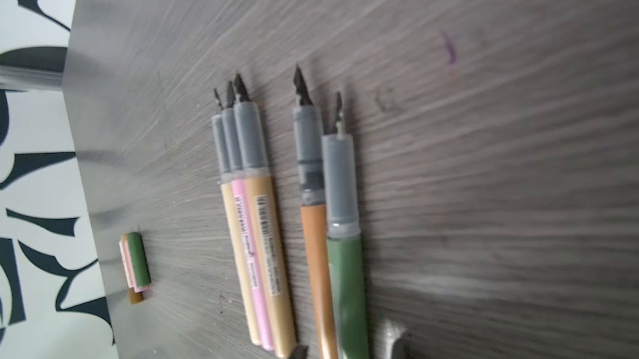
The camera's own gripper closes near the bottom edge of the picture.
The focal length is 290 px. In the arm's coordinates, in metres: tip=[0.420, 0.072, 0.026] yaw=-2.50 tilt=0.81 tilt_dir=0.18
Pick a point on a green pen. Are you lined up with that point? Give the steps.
Green pen: at (347, 291)
Spot straight below the gripper: (360, 350)
Error right in the image ≈ -0.005 m
Error up in the image ≈ 0.020 m
Image right, in the arm's axes = (cos(yaw), sin(yaw)) = (cos(-2.50), sin(-2.50)) = (-0.801, -0.598)
Image up, in the arm's axes = (-sin(yaw), cos(yaw)) = (0.598, -0.801)
Move = error right * image right + error up * image up = -0.005 * (-0.801, -0.598) + 0.020 * (0.598, -0.801) = (0.016, -0.013) m
New position = tip + move = (0.420, 0.072) + (0.016, -0.013) = (0.436, 0.059) m
Distance to move = sqrt(0.016^2 + (-0.013)^2) = 0.021 m
Lined up (within 0.02 m)? 0.021 >= 0.02, so no
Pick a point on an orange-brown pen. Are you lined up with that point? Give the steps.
Orange-brown pen: at (319, 282)
Spot straight below the gripper: (360, 350)
Error right in the image ≈ -0.019 m
Error up in the image ≈ 0.018 m
Image right, in the arm's axes = (cos(yaw), sin(yaw)) = (cos(-2.50), sin(-2.50)) = (-0.801, -0.598)
Image up, in the arm's axes = (-sin(yaw), cos(yaw)) = (0.598, -0.801)
Move = error right * image right + error up * image up = -0.019 * (-0.801, -0.598) + 0.018 * (0.598, -0.801) = (0.026, -0.003) m
New position = tip + move = (0.420, 0.072) + (0.026, -0.003) = (0.446, 0.069) m
Distance to move = sqrt(0.026^2 + (-0.003)^2) = 0.026 m
Lined up (within 0.02 m)? 0.026 >= 0.02, so no
